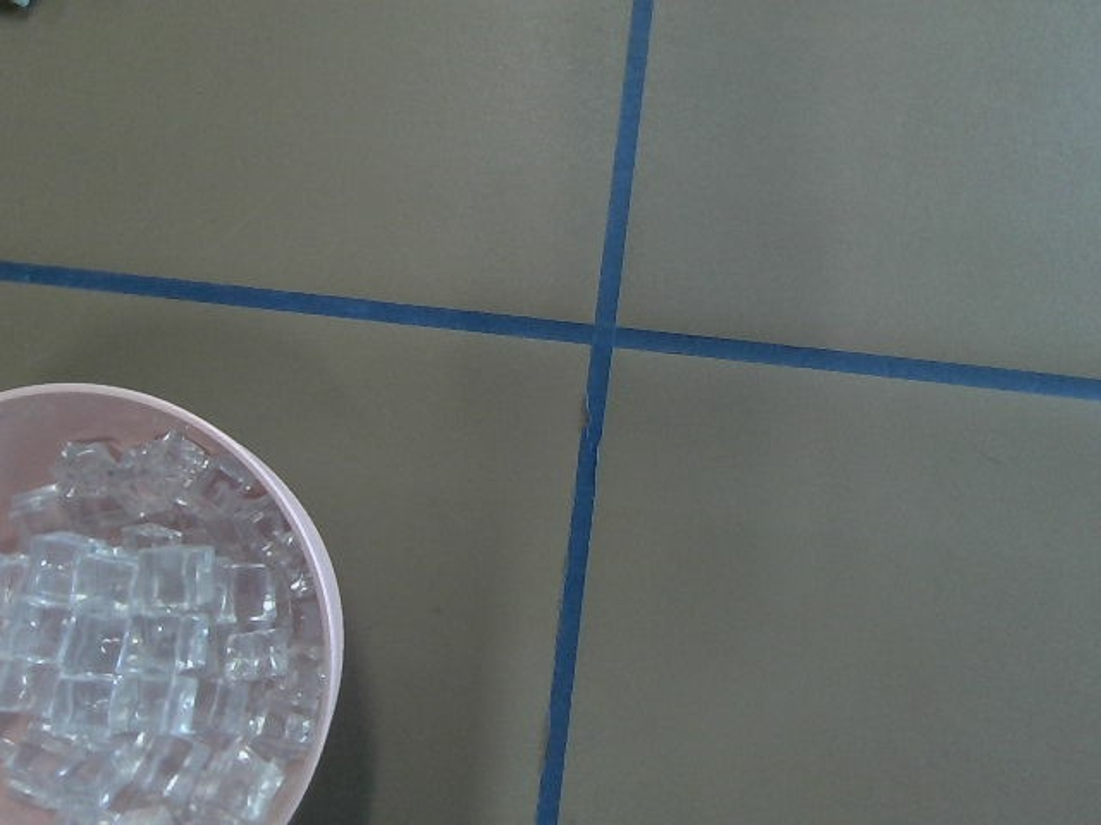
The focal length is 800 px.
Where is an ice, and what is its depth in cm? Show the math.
Position in the image: (258, 653)
Endpoints: (226, 654), (288, 654)
Size in pixels = 288 - 226 = 62 px
Real size ≈ 2.5 cm
Distance from the camera = focal length · real size / size in pixels = 800 · 2.5 / 62 = 32.3 cm
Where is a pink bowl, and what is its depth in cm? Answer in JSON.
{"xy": [43, 416], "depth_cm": 31.2}
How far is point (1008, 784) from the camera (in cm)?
36.1
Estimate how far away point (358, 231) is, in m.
0.395
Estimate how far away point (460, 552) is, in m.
0.379
